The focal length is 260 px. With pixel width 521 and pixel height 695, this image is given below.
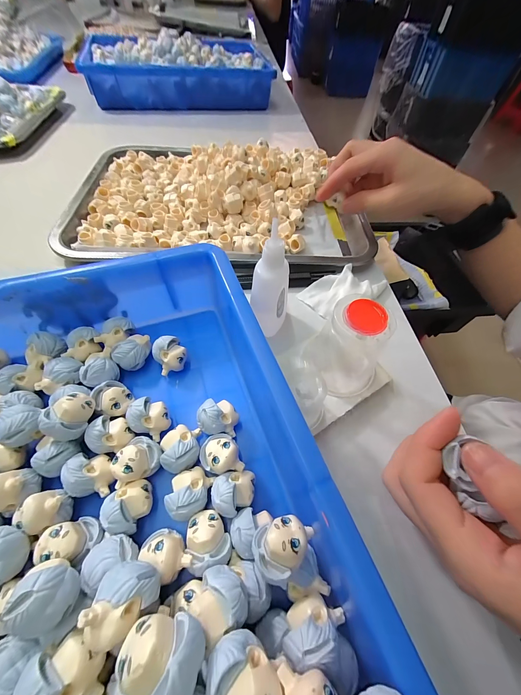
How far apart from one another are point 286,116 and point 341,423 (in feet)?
2.212

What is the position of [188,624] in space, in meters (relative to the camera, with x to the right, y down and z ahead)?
(-0.026, 0.101, 0.091)

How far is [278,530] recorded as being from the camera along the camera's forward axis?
0.116 m

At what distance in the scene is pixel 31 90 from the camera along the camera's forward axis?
0.490 m

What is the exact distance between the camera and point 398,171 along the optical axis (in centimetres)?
24.2

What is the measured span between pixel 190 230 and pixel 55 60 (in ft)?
2.479

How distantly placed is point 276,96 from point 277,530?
0.788 meters

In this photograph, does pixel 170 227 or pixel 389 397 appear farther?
pixel 170 227

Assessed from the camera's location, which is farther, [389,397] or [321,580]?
[389,397]

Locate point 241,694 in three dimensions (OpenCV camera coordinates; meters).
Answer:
(-0.006, 0.116, 0.082)

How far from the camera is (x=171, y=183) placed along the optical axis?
1.143ft

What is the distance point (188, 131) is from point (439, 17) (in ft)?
7.648

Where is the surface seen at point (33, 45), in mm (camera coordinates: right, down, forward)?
(-523, -693, 628)

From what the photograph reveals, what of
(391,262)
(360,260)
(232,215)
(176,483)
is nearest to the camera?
(176,483)

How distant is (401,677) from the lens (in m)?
0.082

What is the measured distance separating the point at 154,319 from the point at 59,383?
84mm

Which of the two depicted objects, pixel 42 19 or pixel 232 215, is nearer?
pixel 232 215

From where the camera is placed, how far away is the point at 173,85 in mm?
506

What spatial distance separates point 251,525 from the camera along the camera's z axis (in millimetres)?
133

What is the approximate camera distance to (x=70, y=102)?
539 millimetres

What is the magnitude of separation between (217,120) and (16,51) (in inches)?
18.90

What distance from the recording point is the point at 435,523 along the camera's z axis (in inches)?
4.33

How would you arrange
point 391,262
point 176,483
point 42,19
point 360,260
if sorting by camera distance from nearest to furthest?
point 176,483 → point 360,260 → point 391,262 → point 42,19
